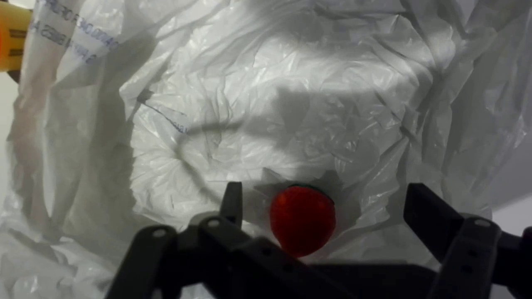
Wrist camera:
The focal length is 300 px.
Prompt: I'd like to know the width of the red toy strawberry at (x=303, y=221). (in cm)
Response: 4.6 cm

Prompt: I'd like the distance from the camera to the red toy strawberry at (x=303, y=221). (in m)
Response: 0.199 m

